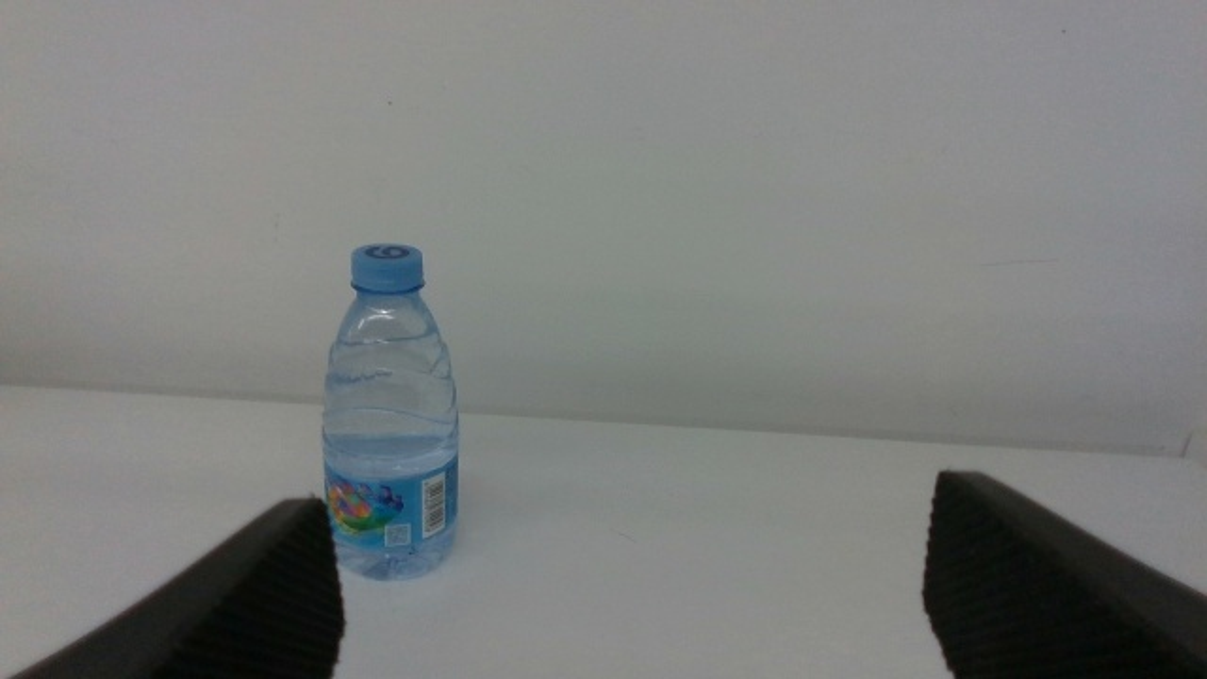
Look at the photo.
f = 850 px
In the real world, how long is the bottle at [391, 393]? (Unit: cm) 16.7cm
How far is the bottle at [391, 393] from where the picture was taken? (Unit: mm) 417mm
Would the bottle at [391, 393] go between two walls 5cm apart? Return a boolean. false
